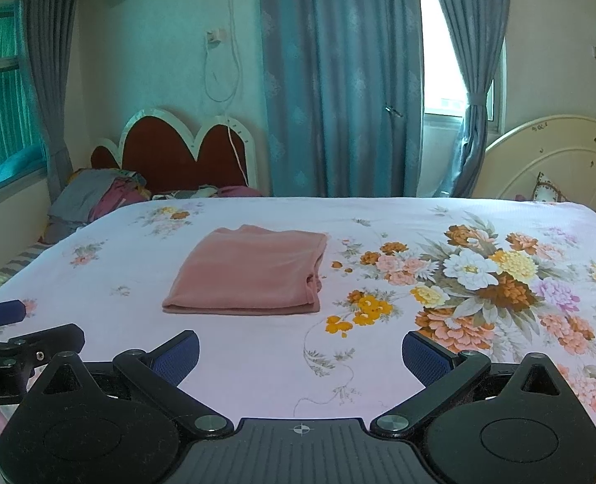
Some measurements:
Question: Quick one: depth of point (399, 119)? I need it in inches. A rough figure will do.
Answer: That's 59 inches.

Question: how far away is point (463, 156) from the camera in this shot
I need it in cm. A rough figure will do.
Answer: It's 151 centimetres away.

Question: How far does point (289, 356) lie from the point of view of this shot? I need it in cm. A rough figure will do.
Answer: About 36 centimetres.

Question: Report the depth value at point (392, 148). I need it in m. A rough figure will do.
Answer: About 1.58 metres from the camera.

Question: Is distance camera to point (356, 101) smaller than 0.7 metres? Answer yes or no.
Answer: No

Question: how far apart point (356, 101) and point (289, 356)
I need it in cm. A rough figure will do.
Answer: I'd say 151 centimetres.

